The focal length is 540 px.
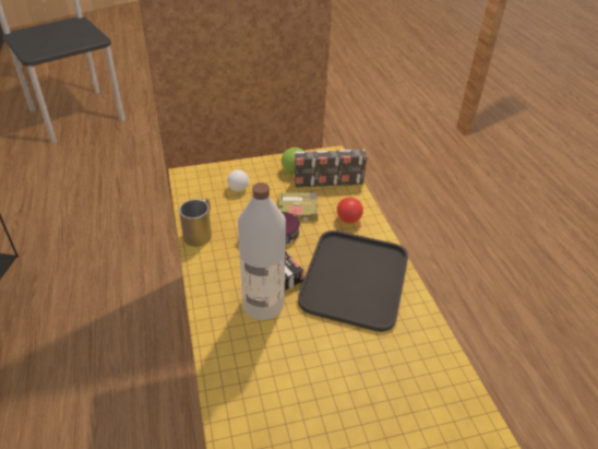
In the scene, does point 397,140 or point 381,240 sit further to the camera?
point 397,140

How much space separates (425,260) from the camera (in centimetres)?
219.9

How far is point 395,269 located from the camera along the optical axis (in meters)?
1.22

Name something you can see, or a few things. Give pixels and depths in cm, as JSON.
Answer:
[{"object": "mug", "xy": [195, 226], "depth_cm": 121.5}, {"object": "bottle", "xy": [262, 255], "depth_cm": 98.2}, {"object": "box", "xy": [299, 204], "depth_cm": 134.8}, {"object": "tray", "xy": [355, 281], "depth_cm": 119.1}]

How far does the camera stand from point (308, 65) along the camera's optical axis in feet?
5.28

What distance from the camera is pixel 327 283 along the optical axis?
46.59 inches

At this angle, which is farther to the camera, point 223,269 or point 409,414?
point 223,269

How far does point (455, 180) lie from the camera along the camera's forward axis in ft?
8.51

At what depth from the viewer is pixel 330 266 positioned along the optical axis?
1.22 metres

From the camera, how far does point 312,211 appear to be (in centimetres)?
133.1

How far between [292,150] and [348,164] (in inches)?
6.22

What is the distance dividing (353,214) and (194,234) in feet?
1.24

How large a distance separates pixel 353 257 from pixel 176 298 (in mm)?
986

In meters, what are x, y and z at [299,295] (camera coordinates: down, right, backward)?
(0.149, 0.001, -1.142)

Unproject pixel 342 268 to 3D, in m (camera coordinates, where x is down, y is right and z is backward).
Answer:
(0.098, 0.097, -1.218)

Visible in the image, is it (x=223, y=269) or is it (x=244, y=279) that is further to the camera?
(x=223, y=269)

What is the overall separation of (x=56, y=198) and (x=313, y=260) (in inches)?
65.70

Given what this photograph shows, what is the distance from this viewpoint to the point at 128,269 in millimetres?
2113
